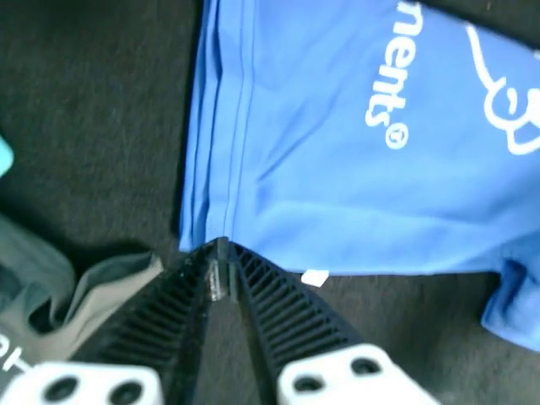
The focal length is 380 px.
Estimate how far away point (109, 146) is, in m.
0.200
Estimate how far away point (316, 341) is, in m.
0.087
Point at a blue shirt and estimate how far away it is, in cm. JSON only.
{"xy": [364, 139], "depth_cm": 22.4}
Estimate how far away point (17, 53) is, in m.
0.183
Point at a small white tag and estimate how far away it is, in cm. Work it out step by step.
Pixel: (314, 278)
Endpoints: (301, 277), (326, 279)
Size in the image = sqrt((326 - 301)**2 + (279 - 277)**2) = 25 px
True size ~ 1.6 cm
Depth = focal length * true size / size in the image = 380 * 1.6 / 25 = 24.3 cm
